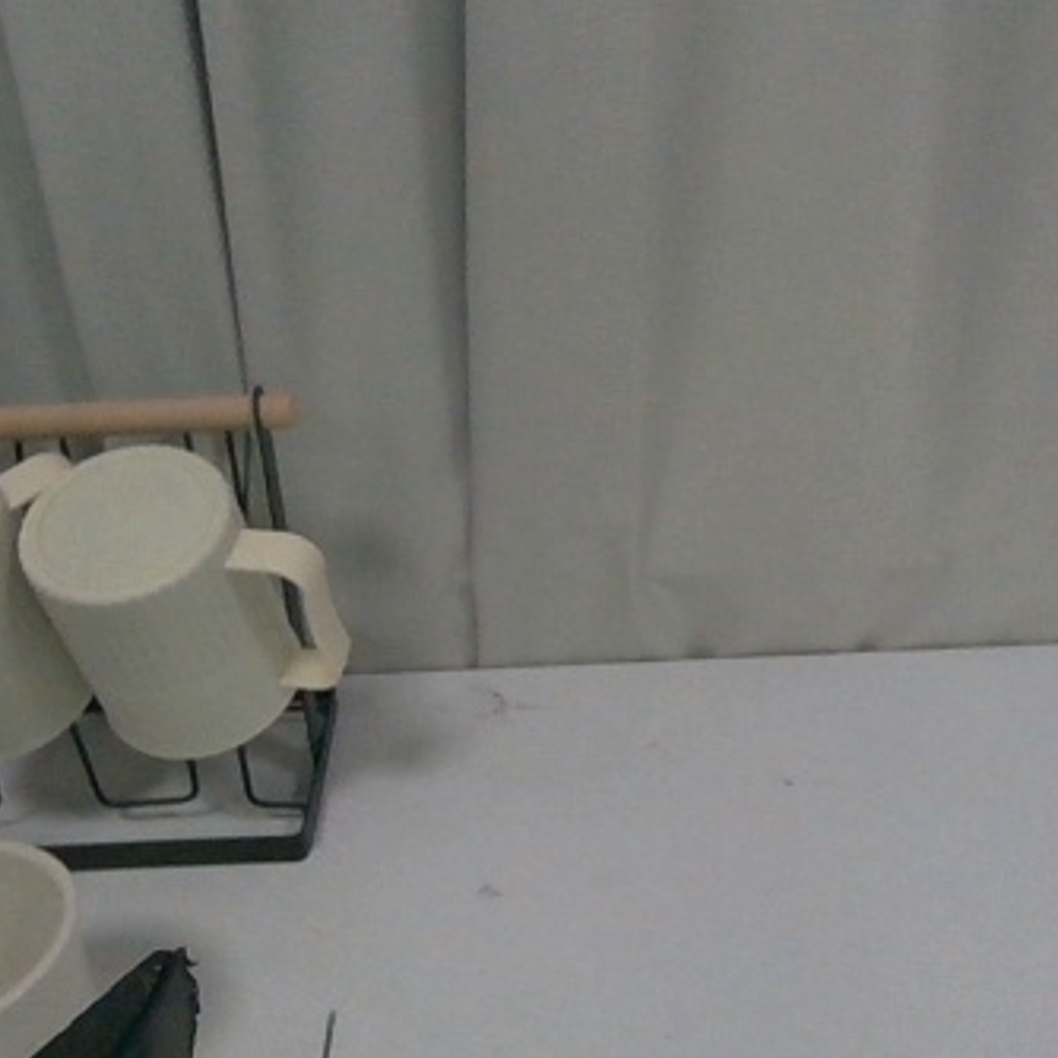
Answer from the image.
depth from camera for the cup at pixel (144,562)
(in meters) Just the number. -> 0.425
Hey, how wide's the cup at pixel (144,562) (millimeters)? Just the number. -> 85
